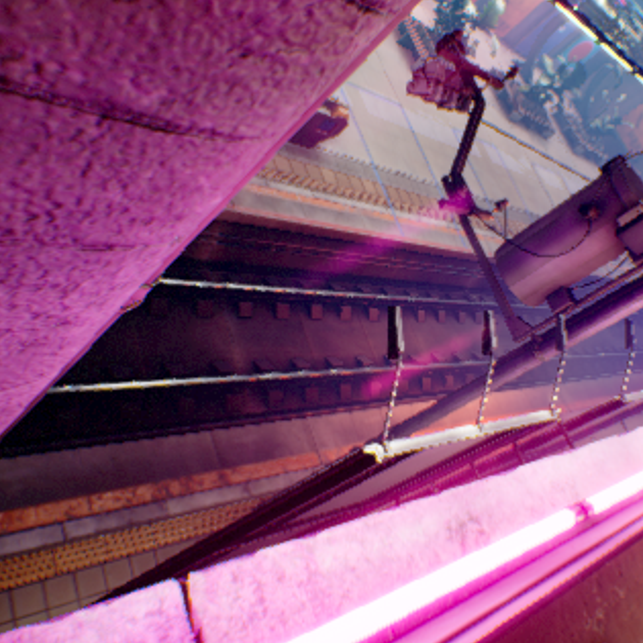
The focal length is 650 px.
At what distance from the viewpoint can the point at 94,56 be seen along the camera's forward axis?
106cm

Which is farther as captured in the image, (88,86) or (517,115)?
(517,115)

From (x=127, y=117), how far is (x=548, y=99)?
3215 cm

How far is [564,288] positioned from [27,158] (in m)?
6.35

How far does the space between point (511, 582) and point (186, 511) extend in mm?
7240

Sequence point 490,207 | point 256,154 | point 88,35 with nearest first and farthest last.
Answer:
1. point 88,35
2. point 256,154
3. point 490,207

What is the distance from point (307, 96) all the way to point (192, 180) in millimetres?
306

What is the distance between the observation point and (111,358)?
11586mm

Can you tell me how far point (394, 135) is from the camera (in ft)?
65.5

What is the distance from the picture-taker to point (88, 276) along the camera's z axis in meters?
1.66

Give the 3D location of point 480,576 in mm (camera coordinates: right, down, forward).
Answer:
(898, 1401, 3539)

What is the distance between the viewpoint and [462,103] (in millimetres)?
8007

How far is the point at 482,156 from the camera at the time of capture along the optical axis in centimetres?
2411

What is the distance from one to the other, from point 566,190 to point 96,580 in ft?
87.7

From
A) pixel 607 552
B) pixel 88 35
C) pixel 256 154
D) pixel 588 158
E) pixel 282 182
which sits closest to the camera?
pixel 88 35

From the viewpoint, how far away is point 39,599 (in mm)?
8014

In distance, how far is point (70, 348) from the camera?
6.76 ft

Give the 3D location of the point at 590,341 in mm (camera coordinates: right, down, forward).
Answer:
(11130, 811, 25467)

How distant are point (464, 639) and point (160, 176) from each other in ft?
5.49

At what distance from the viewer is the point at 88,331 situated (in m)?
2.02

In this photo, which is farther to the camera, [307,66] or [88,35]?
[307,66]

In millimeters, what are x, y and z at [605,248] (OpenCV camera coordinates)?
(2849, -739, 6159)

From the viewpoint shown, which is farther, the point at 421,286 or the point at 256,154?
the point at 421,286
